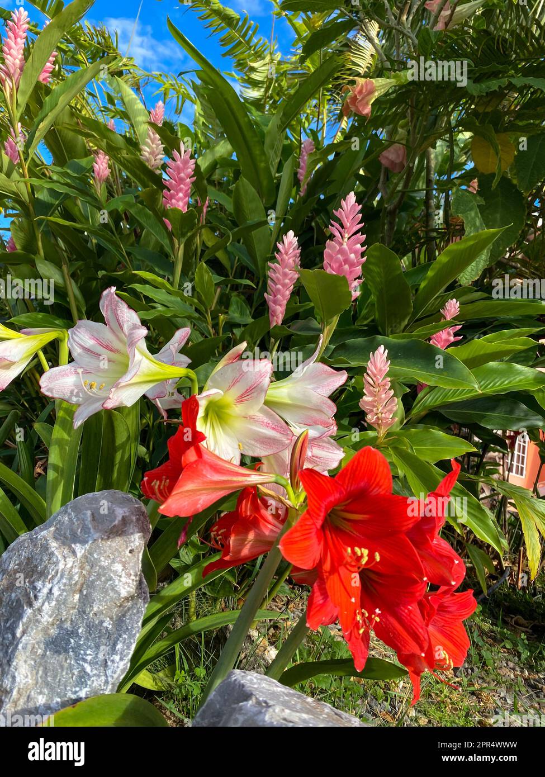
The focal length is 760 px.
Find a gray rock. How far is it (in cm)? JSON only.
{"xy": [266, 705], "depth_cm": 72.3}
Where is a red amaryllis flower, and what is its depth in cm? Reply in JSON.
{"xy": [361, 556], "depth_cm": 71.6}
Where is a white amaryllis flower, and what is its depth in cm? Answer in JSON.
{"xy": [114, 363], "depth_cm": 87.3}
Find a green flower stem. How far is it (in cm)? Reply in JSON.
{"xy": [247, 614], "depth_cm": 79.5}
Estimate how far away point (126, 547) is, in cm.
84.1
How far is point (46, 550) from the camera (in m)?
0.836
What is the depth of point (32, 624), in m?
0.815
